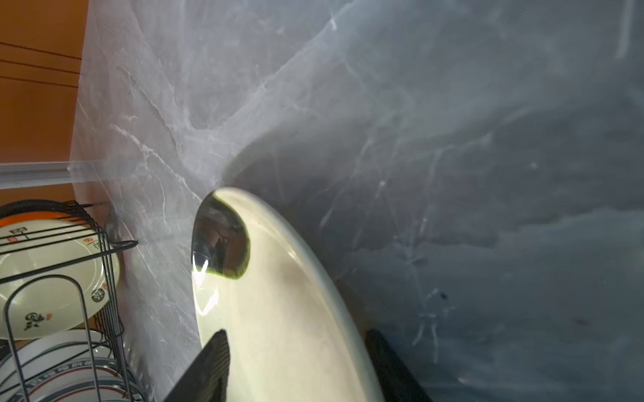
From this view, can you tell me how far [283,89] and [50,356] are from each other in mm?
562

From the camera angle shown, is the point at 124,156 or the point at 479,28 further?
the point at 124,156

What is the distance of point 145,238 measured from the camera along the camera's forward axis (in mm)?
258

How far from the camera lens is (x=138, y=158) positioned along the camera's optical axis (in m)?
0.236

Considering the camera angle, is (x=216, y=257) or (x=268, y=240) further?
(x=216, y=257)

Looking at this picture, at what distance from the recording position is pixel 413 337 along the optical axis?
8.9cm

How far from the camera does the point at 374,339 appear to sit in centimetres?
8.9

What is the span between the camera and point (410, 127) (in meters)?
0.079

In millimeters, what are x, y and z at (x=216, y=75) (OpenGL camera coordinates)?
(-61, 67, -137)

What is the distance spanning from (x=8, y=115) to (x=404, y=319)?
2.288ft

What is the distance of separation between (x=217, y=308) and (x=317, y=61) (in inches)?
5.73

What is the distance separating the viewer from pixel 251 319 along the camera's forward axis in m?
0.136

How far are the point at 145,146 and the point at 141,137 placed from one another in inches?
0.41

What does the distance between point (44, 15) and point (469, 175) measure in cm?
50.2

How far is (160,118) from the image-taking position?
0.624 ft

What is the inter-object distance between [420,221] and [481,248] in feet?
0.055

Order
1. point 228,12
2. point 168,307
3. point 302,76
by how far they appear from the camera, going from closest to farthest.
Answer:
point 302,76
point 228,12
point 168,307

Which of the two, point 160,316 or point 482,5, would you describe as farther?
point 160,316

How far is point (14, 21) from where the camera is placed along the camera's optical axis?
281mm

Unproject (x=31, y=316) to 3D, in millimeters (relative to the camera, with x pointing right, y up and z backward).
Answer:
(-378, -142, -290)

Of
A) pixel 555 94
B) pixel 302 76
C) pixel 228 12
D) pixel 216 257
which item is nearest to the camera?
pixel 555 94

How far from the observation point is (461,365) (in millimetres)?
81

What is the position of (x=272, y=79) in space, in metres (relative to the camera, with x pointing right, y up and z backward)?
(-0.023, 0.051, -0.111)
